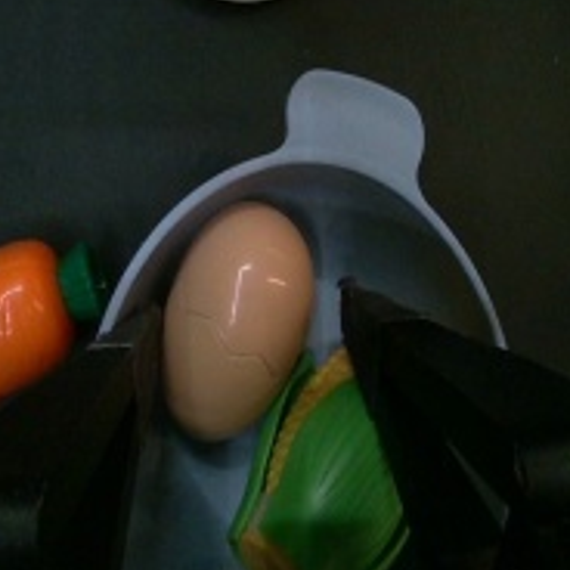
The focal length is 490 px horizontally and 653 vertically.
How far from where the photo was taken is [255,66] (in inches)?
7.49

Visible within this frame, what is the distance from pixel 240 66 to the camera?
0.189 metres

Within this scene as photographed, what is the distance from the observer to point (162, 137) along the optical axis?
186mm

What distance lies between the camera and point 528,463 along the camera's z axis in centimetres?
7.7

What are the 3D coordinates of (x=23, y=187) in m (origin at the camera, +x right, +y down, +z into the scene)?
(-0.099, -0.028, 0.174)

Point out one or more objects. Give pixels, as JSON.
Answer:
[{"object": "green toy", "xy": [314, 481]}, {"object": "grey bowl", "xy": [357, 125]}, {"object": "tan egg", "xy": [243, 317]}]

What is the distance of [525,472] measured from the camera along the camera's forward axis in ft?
0.251

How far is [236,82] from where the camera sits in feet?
0.621

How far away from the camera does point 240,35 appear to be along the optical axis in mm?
188

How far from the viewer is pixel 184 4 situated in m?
0.183
